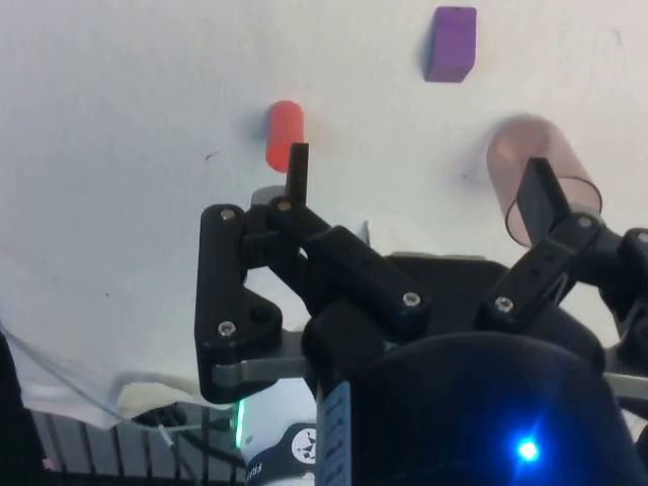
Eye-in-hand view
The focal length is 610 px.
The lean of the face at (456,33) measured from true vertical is 46 degrees.
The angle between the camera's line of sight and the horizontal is 49 degrees.
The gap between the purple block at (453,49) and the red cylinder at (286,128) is 0.099 m.
